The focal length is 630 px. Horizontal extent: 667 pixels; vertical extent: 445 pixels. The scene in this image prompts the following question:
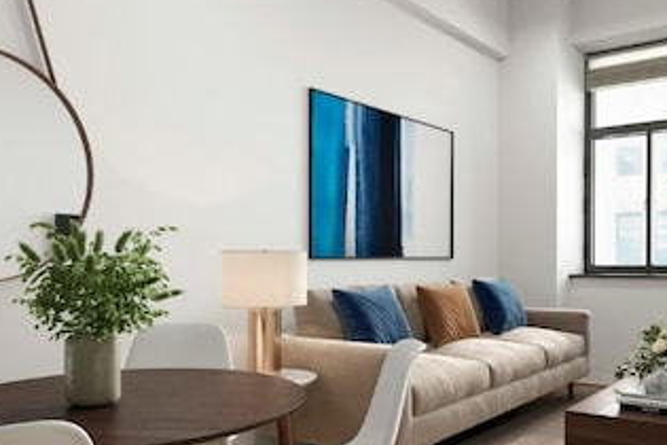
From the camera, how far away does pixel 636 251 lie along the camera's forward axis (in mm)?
4993

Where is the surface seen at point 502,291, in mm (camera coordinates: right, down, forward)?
(1254, 505, 4458)

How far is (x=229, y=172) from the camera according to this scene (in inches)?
134

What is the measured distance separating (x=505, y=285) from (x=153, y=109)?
2712 millimetres

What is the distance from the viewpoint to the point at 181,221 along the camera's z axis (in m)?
3.18

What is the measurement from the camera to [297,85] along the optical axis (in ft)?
12.4

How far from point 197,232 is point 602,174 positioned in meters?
3.68

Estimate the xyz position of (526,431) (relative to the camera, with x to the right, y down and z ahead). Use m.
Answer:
(1.18, 1.28, 3.62)

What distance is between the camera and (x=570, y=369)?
13.5 ft

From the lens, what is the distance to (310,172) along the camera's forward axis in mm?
3823

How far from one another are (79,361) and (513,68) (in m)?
4.63

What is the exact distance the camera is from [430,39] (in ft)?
15.6

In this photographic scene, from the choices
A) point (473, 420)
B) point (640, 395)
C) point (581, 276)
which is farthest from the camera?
point (581, 276)

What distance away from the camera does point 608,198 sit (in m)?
5.23

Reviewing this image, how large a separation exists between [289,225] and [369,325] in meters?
0.74

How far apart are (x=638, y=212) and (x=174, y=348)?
4.14m

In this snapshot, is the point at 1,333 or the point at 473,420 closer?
the point at 1,333

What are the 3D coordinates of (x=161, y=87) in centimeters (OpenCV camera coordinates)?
(-75, -60, 314)

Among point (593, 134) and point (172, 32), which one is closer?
point (172, 32)

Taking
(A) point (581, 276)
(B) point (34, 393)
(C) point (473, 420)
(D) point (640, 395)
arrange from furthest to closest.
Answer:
(A) point (581, 276) → (C) point (473, 420) → (D) point (640, 395) → (B) point (34, 393)

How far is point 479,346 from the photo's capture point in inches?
146

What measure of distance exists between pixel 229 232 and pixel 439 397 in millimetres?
1364

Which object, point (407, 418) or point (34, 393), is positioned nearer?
point (34, 393)
